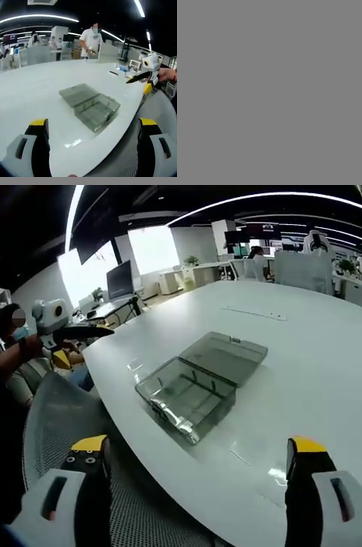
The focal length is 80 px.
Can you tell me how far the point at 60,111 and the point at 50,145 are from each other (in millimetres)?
157

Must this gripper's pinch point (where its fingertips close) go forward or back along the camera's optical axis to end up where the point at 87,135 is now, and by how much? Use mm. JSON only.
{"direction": "forward", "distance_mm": 100}

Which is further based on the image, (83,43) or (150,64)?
(83,43)

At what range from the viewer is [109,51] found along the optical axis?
1332 mm

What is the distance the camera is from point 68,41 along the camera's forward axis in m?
3.376

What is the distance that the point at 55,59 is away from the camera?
8.965 feet

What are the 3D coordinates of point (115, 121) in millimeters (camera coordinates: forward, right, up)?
(288, 108, -137)

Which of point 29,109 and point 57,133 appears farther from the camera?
point 29,109

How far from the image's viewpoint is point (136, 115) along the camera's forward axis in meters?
0.324

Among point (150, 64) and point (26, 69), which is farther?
point (26, 69)

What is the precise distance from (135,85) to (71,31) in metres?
5.169

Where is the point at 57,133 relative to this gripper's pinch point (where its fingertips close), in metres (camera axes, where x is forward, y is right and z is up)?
(0.087, -0.107, -0.105)

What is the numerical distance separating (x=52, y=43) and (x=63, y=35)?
0.776m

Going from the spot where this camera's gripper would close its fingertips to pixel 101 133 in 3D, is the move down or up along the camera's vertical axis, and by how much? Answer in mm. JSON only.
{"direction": "down", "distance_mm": 110}

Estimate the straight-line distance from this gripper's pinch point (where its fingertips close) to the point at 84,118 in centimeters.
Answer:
17.7

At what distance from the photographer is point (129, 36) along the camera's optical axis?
3.661 m

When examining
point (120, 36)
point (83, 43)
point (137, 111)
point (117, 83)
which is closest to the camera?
point (137, 111)

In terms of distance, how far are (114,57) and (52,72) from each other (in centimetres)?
140.4

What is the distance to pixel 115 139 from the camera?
21.5cm

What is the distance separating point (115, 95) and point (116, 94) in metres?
0.011

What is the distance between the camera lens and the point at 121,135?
23.0cm

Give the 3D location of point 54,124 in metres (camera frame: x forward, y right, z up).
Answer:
(0.244, -0.124, -0.129)

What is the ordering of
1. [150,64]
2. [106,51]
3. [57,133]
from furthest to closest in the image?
[106,51], [150,64], [57,133]

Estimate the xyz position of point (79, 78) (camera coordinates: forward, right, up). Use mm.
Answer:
(606, -68, 76)

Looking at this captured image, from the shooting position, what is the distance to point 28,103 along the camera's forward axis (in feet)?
0.969

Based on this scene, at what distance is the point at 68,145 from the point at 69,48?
3.459m

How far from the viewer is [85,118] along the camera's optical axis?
0.287m
